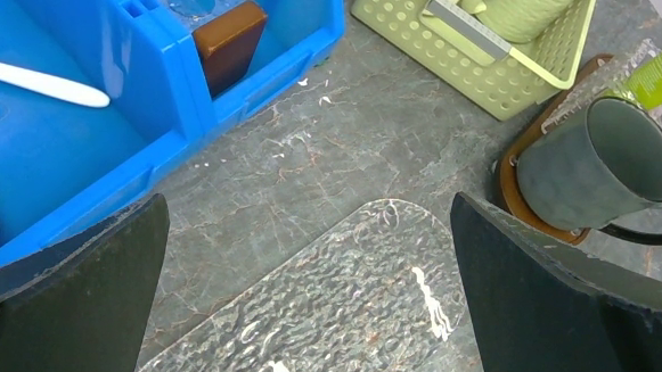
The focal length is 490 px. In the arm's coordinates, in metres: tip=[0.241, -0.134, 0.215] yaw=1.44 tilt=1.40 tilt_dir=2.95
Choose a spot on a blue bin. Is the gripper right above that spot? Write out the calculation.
Blue bin: at (31, 0)
Spot straight below the gripper: (207, 319)
Error right in the picture ≈ -0.151 m
Error up in the picture ≈ 0.204 m
Picture right, in the arm's axes = (cos(yaw), sin(yaw)) = (cos(1.44), sin(1.44)) = (0.130, 0.991)
Picture up, in the arm's axes = (-sin(yaw), cos(yaw)) = (-0.991, 0.130)
Move = error right × picture right + error up × picture up = -0.151 × (0.130, 0.991) + 0.204 × (-0.991, 0.130) = (-0.222, -0.123) m
Goal = tip + move = (0.241, -0.134) + (-0.222, -0.123) = (0.019, -0.257) m
Length of the move = √((-0.222)² + (-0.123)²) = 0.254 m
Lined up (within 0.02 m)? 0.254 ≥ 0.02, so no
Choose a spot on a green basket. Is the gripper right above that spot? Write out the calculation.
Green basket: at (507, 75)
Spot straight below the gripper: (207, 319)
Error right in the picture ≈ 0.236 m
Error up in the picture ≈ 0.212 m
Picture right, in the arm's axes = (cos(yaw), sin(yaw)) = (cos(1.44), sin(1.44)) = (0.130, 0.991)
Picture up, in the arm's axes = (-sin(yaw), cos(yaw)) = (-0.991, 0.130)
Move = error right × picture right + error up × picture up = 0.236 × (0.130, 0.991) + 0.212 × (-0.991, 0.130) = (-0.179, 0.261) m
Goal = tip + move = (0.241, -0.134) + (-0.179, 0.261) = (0.062, 0.127) m
Length of the move = √((-0.179)² + 0.261²) = 0.316 m
Lined up (within 0.02 m)? 0.316 ≥ 0.02, so no
